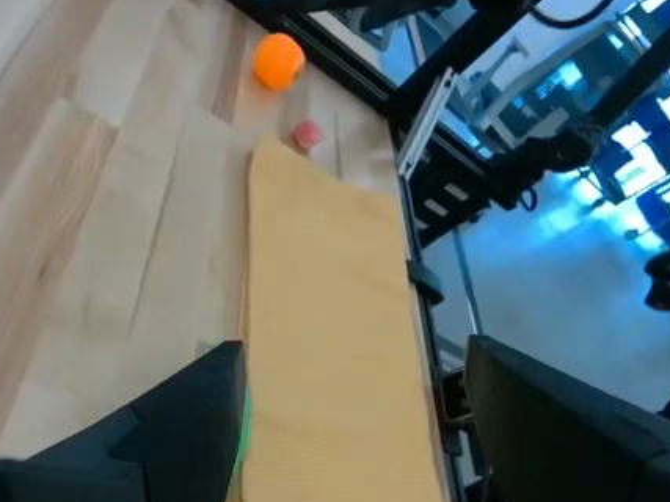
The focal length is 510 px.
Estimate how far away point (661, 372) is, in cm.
325.5
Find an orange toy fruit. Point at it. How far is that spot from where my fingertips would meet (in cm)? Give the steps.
Where the fingertips would meet: at (353, 360), depth: about 11.0 cm
Orange toy fruit: at (278, 63), depth: about 52.3 cm
Forward = object depth - fingertip depth = 52.3 - 11.0 = 41.3 cm
Right of the fingertips: about -3.9 cm
Down from the fingertips: about -23.4 cm
Distance = sqrt(forward^2 + right^2 + down^2) = sqrt(41.3^2 + (-3.9)^2 + (-23.4)^2) = 47.6 cm
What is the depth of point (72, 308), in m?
0.278
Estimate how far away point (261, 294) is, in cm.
36.1
